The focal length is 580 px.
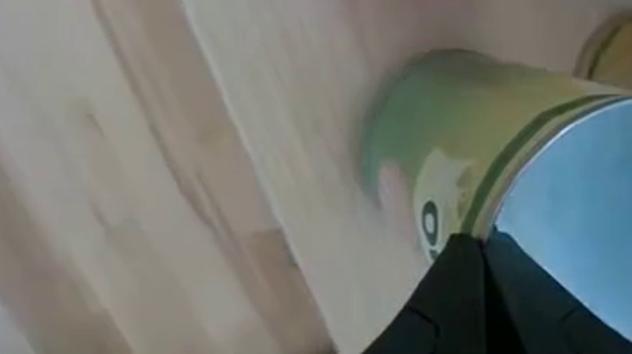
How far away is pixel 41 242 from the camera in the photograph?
33.2cm

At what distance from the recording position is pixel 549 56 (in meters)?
0.205

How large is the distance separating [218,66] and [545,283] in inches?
5.22

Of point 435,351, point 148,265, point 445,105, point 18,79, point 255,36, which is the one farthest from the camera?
point 148,265

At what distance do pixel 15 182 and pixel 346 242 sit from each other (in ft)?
0.656

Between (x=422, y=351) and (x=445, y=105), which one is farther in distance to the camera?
(x=445, y=105)

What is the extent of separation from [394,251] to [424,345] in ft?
0.500

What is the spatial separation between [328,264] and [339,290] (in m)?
0.012

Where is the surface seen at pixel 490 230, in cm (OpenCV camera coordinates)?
(3.2, 1.0, 10.2)

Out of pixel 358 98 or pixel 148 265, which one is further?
pixel 148 265

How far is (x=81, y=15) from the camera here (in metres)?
0.306

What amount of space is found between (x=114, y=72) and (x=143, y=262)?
0.108 metres

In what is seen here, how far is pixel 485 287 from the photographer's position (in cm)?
8.3

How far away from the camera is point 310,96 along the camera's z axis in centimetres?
19.2

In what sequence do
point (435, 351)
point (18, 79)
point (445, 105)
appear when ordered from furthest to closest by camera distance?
point (18, 79) → point (445, 105) → point (435, 351)

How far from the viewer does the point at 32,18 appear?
302mm

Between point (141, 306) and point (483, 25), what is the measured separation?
25.7cm

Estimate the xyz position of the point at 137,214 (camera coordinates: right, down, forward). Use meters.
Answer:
(-0.096, 0.021, 0.338)

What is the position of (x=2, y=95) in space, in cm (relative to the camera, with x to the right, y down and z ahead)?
(-15.2, -4.1, 30.9)

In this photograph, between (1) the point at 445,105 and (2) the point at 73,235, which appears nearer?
(1) the point at 445,105

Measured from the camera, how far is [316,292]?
0.212 metres

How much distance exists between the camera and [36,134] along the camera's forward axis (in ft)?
1.040

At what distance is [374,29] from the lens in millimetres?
190
